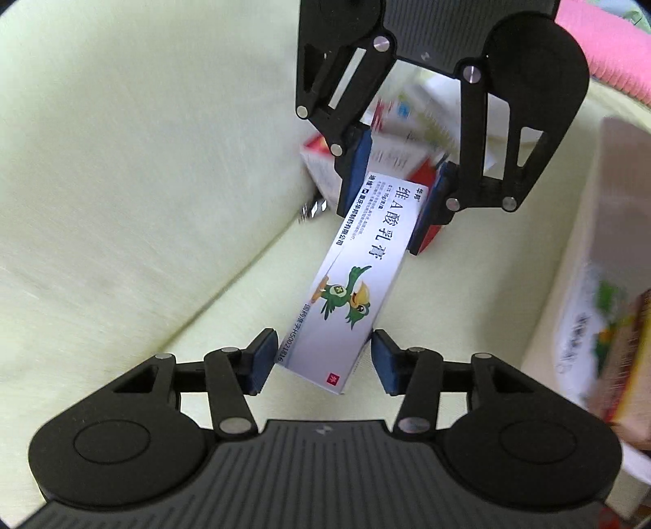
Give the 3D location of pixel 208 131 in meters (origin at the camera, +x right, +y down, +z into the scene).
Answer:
(-0.114, -0.129, 0.258)

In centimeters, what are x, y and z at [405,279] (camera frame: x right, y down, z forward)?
(8.1, 1.5, 31.3)

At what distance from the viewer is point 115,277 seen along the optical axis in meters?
0.256

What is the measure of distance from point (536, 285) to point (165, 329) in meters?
0.427

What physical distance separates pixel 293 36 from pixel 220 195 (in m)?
0.196

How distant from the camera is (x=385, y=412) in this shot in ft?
0.858

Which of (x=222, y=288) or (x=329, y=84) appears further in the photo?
(x=222, y=288)

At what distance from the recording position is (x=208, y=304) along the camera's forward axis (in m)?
0.387

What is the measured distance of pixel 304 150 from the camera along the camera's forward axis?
1.022ft

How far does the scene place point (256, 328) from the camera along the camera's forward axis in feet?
1.167

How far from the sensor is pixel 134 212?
0.800ft

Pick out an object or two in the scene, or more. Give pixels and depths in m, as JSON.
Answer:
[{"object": "pale green sofa", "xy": [122, 183], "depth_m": 0.222}]

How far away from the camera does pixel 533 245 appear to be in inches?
10.73

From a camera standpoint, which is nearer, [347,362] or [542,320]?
[347,362]

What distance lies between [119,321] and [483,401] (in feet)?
1.134

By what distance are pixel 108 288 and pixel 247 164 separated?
0.200 m

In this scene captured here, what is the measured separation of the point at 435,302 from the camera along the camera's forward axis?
0.947 ft

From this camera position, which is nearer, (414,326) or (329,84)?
(329,84)
